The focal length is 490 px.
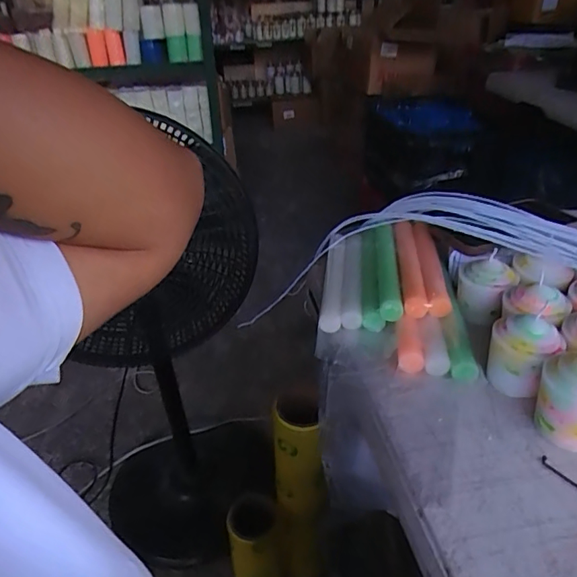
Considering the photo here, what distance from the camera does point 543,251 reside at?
48.9cm

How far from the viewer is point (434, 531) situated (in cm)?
32.8

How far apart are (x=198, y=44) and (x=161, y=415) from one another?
1.31m

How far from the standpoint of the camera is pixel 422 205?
58.4 centimetres

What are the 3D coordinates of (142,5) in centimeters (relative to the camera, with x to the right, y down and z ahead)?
(-51.9, -101.0, 172.8)

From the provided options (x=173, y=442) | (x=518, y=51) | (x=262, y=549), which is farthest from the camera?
(x=518, y=51)

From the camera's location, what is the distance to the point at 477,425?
0.40 m

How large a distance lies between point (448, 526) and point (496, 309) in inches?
9.40

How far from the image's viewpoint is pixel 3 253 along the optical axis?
0.730 feet

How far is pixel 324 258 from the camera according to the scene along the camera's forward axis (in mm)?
634

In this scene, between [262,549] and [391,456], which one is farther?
[262,549]

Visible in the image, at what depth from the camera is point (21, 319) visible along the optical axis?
0.753ft

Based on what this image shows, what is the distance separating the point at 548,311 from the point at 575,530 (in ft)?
0.61

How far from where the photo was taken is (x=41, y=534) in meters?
0.19

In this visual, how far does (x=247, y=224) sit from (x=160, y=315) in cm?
22.4

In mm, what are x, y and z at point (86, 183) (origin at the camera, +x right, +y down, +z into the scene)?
(-92, -48, 221)

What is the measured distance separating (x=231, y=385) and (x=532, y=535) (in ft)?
4.27

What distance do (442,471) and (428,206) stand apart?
1.048 ft

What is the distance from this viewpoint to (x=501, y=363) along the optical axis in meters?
0.41

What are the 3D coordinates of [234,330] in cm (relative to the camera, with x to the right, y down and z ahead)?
(-19.2, 14.9, 172.3)

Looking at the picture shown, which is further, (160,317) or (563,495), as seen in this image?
(160,317)

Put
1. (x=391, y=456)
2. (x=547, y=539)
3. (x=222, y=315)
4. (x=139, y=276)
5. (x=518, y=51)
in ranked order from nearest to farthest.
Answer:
(x=139, y=276)
(x=547, y=539)
(x=391, y=456)
(x=222, y=315)
(x=518, y=51)

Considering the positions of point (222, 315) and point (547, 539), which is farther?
point (222, 315)
